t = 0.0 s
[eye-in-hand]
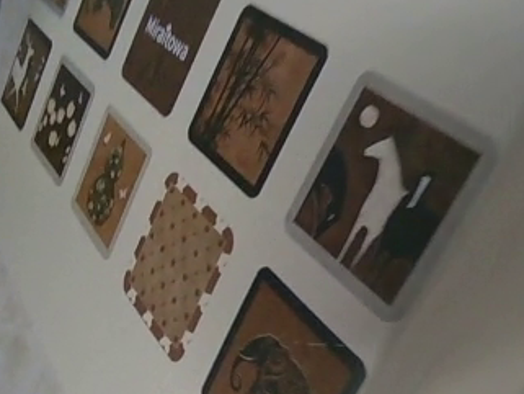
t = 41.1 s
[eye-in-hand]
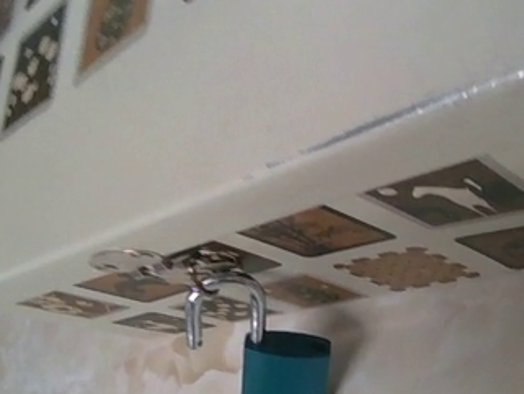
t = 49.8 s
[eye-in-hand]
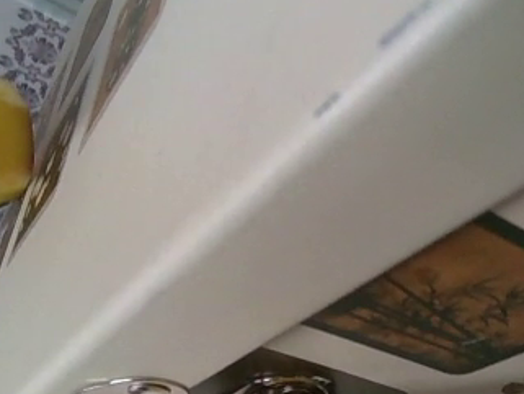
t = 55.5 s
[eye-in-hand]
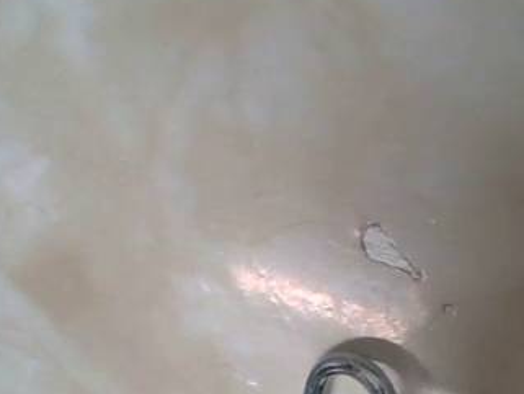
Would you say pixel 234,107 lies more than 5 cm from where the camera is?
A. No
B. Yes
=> B
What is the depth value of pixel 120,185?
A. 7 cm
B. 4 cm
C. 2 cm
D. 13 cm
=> D
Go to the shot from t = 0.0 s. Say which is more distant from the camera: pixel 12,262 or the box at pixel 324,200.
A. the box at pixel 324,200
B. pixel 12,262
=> B
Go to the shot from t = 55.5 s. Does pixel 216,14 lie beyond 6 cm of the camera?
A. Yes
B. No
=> A
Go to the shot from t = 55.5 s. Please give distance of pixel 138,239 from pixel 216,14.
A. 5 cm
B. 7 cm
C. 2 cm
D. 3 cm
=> A
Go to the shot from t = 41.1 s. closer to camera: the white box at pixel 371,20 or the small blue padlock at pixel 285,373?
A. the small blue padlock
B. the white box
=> B
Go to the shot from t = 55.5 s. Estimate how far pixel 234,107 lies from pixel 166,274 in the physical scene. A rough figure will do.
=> 4 cm
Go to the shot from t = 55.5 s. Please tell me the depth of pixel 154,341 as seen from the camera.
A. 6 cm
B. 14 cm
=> B
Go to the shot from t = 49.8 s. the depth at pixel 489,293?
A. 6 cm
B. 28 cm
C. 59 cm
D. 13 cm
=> A
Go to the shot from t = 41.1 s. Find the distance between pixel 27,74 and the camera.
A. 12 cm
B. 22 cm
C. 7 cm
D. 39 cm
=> B
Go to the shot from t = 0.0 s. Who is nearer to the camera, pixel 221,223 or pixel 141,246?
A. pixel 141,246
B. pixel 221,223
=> B
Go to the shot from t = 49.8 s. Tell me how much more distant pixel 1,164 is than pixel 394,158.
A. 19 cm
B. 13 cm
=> B
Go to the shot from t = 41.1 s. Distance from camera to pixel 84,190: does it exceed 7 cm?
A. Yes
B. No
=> A
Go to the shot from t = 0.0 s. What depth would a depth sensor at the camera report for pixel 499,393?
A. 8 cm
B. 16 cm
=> B
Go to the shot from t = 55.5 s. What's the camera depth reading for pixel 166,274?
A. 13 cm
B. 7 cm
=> A
